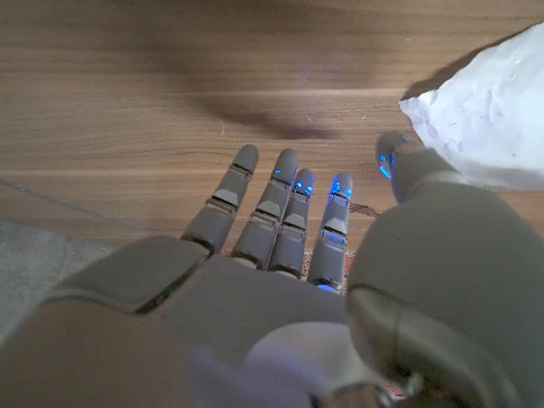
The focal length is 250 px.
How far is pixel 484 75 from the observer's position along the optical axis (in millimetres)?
125

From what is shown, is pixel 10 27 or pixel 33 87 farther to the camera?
pixel 33 87

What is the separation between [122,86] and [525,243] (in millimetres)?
207

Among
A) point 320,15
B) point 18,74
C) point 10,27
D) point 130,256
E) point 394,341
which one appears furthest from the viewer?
point 18,74

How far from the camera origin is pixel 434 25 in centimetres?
11.6

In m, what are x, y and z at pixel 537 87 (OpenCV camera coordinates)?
(0.141, -0.057, 0.117)

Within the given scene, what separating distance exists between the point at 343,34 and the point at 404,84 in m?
0.053

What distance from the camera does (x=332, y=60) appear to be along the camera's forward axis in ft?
0.462

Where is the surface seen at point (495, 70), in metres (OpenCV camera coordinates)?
(0.120, -0.066, 0.122)

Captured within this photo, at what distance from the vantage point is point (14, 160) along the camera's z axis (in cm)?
28.9

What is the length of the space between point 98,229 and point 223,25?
0.588m

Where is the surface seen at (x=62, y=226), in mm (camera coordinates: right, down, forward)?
(-409, 43, 567)

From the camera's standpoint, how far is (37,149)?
26.2cm

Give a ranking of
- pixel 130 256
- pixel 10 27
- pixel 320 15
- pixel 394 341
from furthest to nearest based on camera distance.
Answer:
pixel 10 27
pixel 320 15
pixel 130 256
pixel 394 341

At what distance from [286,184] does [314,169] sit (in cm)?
12.9

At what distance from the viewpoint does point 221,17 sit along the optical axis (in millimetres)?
126

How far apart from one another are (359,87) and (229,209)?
4.32 inches

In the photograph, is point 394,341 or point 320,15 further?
point 320,15

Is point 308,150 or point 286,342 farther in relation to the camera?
point 308,150

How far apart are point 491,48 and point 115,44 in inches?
7.69

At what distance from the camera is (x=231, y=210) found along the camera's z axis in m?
0.118

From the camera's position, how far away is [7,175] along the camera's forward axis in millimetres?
328

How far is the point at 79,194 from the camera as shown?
0.379 metres
